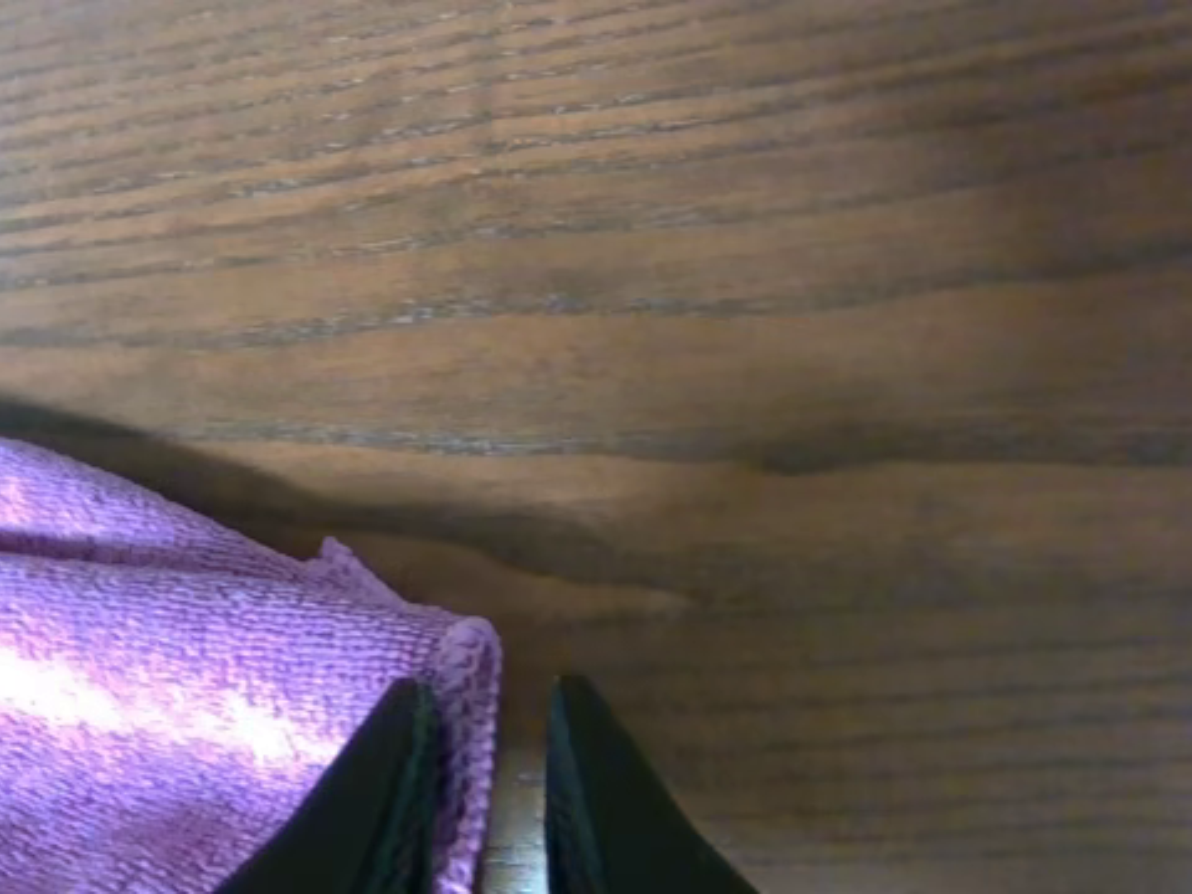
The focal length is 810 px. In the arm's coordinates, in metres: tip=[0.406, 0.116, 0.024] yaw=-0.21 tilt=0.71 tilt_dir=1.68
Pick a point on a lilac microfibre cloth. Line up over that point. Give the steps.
Lilac microfibre cloth: pixel (40, 691)
Going straight down, the gripper lands at: (490, 735)
Offset right in the picture ≈ -0.081 m
Offset up in the picture ≈ 0.002 m
Picture right, in the arm's axes = (cos(yaw), sin(yaw)) = (cos(-0.21), sin(-0.21)) = (0.978, -0.208)
Picture up, in the arm's axes = (-sin(yaw), cos(yaw)) = (0.208, 0.978)
Move = offset right * picture right + offset up * picture up = -0.081 * (0.978, -0.208) + 0.002 * (0.208, 0.978) = (-0.079, 0.019) m
Goal = tip + move = (0.406, 0.116) + (-0.079, 0.019) = (0.327, 0.135) m
Length of the move = sqrt((-0.079)^2 + 0.019^2) = 0.081 m
Already lined up (within 0.02 m)? 0.081 >= 0.02, so no
